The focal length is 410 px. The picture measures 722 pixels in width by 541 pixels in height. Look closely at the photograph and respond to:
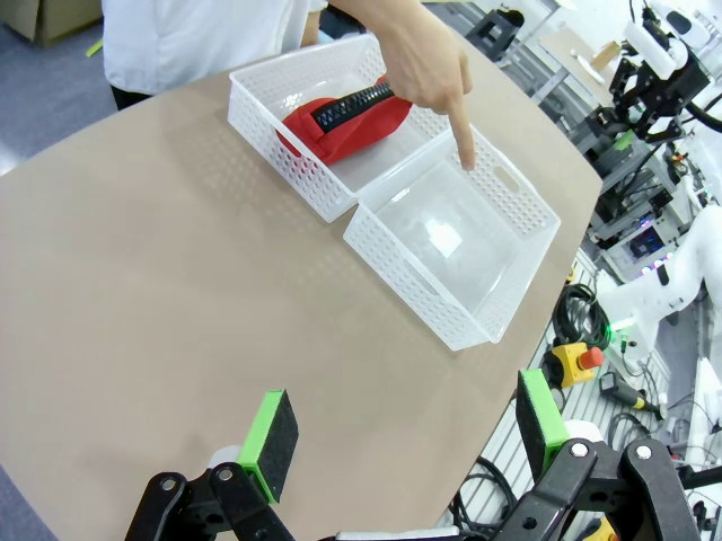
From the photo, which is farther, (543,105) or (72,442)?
(543,105)

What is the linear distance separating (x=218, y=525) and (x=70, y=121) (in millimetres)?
1843

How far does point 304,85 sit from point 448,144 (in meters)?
0.23

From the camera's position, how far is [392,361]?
439 mm

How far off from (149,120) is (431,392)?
0.47 meters

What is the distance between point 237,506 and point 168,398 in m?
0.29

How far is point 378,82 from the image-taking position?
0.51 m

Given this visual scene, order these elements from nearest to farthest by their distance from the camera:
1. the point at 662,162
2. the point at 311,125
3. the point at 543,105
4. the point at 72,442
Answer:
the point at 72,442, the point at 311,125, the point at 662,162, the point at 543,105

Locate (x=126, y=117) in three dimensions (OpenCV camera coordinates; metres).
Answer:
(-0.291, -0.197, 0.421)

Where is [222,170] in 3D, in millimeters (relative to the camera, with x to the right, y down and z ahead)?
(-164, -124, 449)

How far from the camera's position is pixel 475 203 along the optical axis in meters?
0.62

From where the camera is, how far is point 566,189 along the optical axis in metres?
0.79

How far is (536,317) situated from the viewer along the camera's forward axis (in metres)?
0.57

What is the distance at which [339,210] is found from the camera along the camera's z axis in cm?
45.0

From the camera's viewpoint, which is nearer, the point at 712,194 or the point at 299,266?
the point at 299,266

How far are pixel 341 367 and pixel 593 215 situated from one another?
2.65m

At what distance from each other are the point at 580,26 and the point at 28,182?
4.16 metres

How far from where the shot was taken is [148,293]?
35.5 centimetres

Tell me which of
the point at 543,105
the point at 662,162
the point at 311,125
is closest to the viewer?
the point at 311,125

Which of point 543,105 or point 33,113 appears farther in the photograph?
point 543,105

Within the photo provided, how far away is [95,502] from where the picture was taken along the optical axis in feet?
0.83

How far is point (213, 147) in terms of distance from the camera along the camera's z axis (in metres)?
0.46

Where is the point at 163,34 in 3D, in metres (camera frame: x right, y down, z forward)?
(-0.286, -0.347, 0.463)
